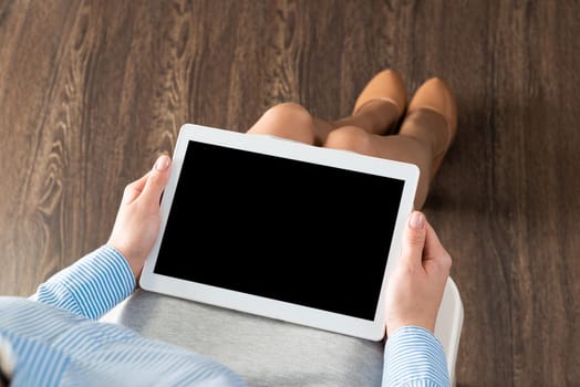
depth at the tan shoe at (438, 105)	1475 millimetres
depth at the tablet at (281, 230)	1035 millimetres
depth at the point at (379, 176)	1026 millimetres
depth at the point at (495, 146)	1512 millimetres
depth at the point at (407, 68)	1577 millimetres
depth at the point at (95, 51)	1646 millimetres
